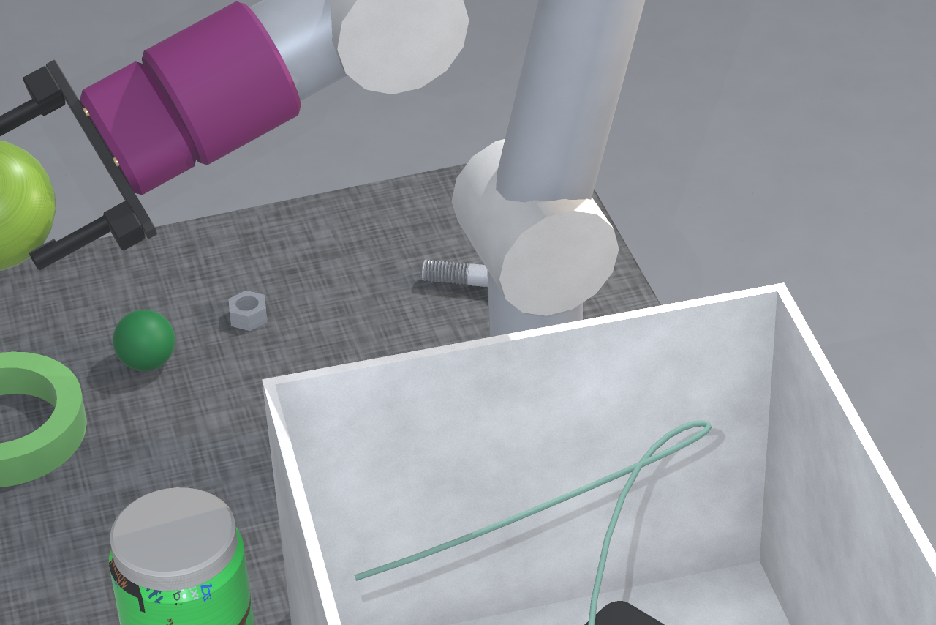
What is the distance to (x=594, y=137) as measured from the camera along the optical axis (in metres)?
1.354

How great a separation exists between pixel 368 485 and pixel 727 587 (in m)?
0.251

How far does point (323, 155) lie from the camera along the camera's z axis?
2.904m

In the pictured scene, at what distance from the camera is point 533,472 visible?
4.442 feet

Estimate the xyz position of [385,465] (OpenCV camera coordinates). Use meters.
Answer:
(-0.047, 0.087, 1.322)

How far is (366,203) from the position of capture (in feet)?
5.751

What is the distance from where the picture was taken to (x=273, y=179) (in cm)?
286.8

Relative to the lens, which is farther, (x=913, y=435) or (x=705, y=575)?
(x=913, y=435)

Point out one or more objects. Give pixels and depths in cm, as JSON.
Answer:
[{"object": "nut", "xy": [248, 310], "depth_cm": 163.9}]

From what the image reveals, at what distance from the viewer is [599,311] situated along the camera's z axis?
5.402ft

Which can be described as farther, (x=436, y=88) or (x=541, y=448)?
(x=436, y=88)

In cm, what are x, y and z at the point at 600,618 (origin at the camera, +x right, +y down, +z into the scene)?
(7.1, 16.3, 124.5)

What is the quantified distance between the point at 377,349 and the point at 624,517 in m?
0.292

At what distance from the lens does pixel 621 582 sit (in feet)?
4.697

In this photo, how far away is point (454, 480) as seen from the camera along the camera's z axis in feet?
4.404

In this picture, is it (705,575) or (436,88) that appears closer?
(705,575)

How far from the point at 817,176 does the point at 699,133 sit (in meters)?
0.167

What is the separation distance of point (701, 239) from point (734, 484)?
136.4cm
